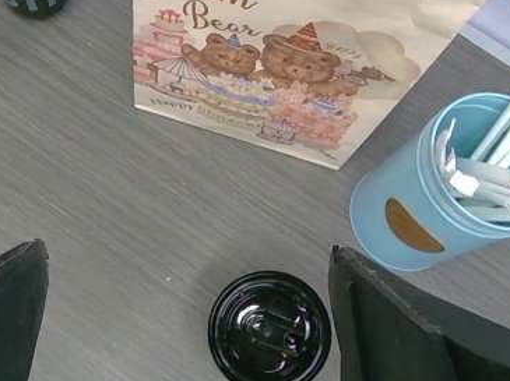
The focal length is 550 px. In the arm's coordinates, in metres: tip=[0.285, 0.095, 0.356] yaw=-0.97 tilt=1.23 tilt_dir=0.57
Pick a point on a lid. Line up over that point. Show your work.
Lid: at (270, 325)
Where the gripper would land: (150, 352)
Offset right in the image ≈ 0.086 m
Offset up in the image ≈ 0.016 m
Image right, in the arm's axes = (cos(yaw), sin(yaw)) = (cos(-0.97), sin(-0.97)) = (0.565, -0.825)
Image up, in the arm's axes = (-sin(yaw), cos(yaw)) = (0.825, 0.565)
Move = offset right × image right + offset up × image up = 0.086 × (0.565, -0.825) + 0.016 × (0.825, 0.565) = (0.062, -0.062) m
New position = tip + move = (0.285, 0.095) + (0.062, -0.062) = (0.347, 0.033) m
Length of the move = √(0.062² + (-0.062)²) = 0.088 m
Lined up to begin with (within 0.02 m)? 0.088 ≥ 0.02, so no
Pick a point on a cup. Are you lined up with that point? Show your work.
Cup: at (410, 225)
Where the gripper would land: (150, 352)
Offset right in the image ≈ 0.197 m
Offset up in the image ≈ 0.093 m
Image right, in the arm's axes = (cos(yaw), sin(yaw)) = (cos(-0.97), sin(-0.97)) = (0.565, -0.825)
Image up, in the arm's axes = (-sin(yaw), cos(yaw)) = (0.825, 0.565)
Move = offset right × image right + offset up × image up = 0.197 × (0.565, -0.825) + 0.093 × (0.825, 0.565) = (0.188, -0.110) m
New position = tip + move = (0.285, 0.095) + (0.188, -0.110) = (0.473, -0.015) m
Length of the move = √(0.188² + (-0.110)²) = 0.218 m
Lined up (within 0.02 m)? 0.218 ≥ 0.02, so no
